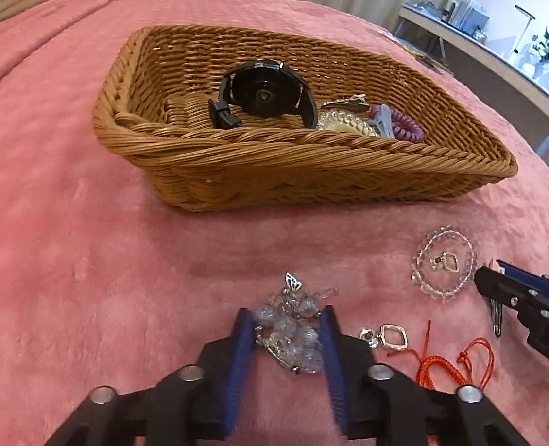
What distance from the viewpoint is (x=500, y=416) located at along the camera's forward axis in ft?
0.153

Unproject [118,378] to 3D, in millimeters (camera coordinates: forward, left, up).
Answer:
(91, 60, -58)

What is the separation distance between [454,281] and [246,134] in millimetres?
153

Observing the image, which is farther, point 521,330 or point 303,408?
point 521,330

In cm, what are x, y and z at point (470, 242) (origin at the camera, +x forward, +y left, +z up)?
(19.2, -14.8, -1.3)

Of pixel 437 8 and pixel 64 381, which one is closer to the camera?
pixel 64 381

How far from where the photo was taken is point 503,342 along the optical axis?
13.9 cm

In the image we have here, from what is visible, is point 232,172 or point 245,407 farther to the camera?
point 232,172

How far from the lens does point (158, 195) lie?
0.490 feet

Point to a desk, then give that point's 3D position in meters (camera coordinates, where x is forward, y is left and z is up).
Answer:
(482, 48), at (1.076, -1.057, 0.936)

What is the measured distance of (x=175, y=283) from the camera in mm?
124

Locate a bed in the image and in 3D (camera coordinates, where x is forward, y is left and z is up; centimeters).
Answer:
(44, 193), at (13.6, 13.4, 2.0)

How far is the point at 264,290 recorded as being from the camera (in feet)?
0.436

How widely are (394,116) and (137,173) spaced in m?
0.230

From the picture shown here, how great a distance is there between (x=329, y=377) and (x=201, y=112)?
7.65 inches

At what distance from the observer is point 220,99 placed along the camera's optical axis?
0.529ft

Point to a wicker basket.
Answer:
(385, 175)

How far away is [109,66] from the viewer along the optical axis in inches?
10.18

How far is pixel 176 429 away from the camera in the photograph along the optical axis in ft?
0.175

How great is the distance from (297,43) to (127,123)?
0.208 metres
